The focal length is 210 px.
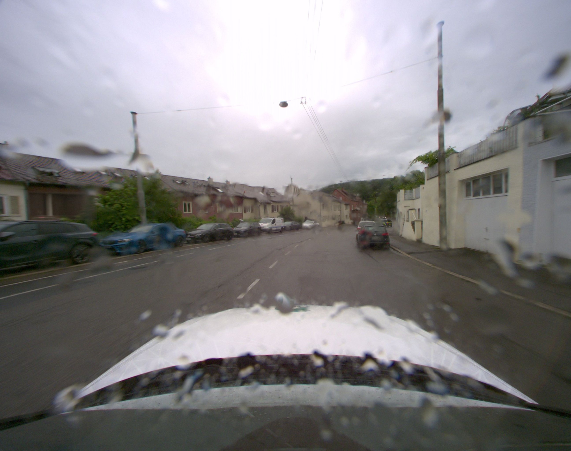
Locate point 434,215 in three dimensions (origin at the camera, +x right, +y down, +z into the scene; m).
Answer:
(8.12, -0.46, 11.94)

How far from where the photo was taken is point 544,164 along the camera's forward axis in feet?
19.9

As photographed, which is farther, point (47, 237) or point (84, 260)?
point (84, 260)

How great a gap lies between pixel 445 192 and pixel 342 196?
62668 millimetres

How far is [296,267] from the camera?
7.38 meters

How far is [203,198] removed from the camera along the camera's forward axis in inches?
1135

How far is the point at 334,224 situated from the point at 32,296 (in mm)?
53094

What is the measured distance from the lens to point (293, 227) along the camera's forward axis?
3248cm

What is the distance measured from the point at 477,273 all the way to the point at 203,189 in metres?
30.2

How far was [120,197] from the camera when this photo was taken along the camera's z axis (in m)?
13.9

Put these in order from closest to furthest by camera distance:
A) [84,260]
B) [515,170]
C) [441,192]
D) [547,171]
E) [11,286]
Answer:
[11,286] → [547,171] → [515,170] → [84,260] → [441,192]

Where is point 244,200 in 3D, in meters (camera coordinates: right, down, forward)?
(-7.51, -4.02, 35.83)

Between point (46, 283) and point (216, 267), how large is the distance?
4.23 meters

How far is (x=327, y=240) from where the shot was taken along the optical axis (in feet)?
59.1

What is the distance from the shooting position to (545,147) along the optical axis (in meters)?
5.91

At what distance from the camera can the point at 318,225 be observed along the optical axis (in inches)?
1600

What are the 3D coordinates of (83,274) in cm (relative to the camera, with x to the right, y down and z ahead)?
(-642, 155, 666)

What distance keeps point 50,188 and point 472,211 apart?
27.5m

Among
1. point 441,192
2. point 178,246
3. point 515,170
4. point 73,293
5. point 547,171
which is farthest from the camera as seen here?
point 178,246

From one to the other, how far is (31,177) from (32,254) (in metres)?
15.0

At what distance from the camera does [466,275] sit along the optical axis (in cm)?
608

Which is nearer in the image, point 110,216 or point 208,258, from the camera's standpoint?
point 208,258

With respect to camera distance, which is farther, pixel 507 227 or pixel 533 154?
pixel 507 227
